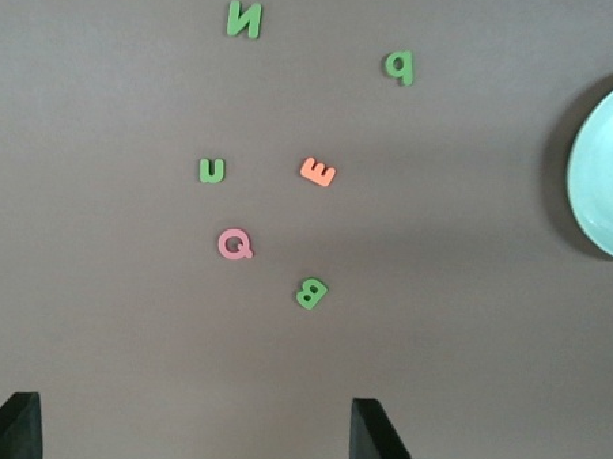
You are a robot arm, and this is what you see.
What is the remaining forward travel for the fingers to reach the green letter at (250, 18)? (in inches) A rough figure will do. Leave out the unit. 14
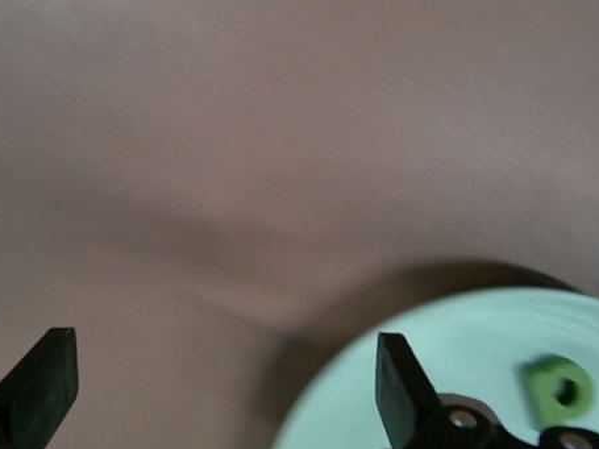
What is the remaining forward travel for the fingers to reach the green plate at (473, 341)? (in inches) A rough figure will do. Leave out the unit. 2
